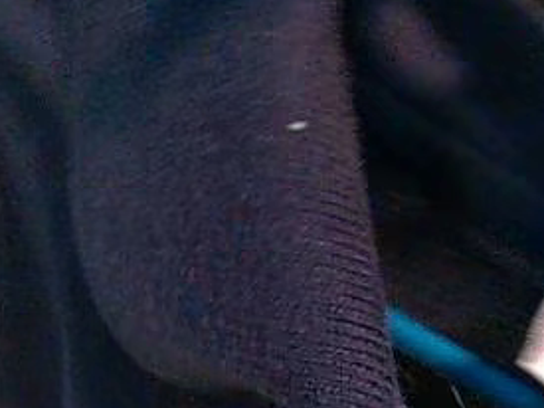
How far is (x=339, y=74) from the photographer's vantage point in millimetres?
93

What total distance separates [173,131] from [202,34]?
0.50 inches

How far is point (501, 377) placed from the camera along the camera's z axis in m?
0.126

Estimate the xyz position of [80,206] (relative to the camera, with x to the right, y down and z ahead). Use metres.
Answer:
(-0.025, 0.000, 0.104)

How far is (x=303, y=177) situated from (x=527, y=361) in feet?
0.224

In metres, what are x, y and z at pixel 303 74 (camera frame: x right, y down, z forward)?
(0.004, -0.015, 0.091)

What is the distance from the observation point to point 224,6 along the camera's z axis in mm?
98

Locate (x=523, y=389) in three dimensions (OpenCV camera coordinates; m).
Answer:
(0.042, 0.030, 0.128)

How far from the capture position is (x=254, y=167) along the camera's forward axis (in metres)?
0.087

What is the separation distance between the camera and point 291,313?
0.079m

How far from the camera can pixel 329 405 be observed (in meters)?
0.075

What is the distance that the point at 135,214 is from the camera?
9.5cm

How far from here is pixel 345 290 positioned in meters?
0.079

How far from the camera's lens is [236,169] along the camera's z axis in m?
0.088
